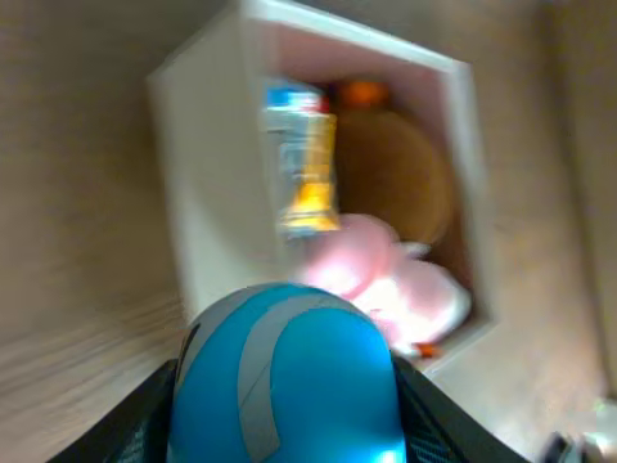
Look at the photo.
The distance of point <508, 58> from the blue toy @ <286, 380> is about 0.704m.
Of the blue toy @ <286, 380> and point <508, 58>, the one with the larger depth is point <508, 58>.
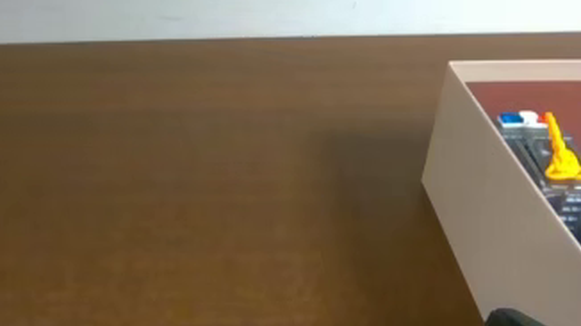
The distance of point <419, 193> from point <139, 323> is about 0.209m.
Of point <212, 120> and point <368, 77>, the one with the larger depth is point <368, 77>.
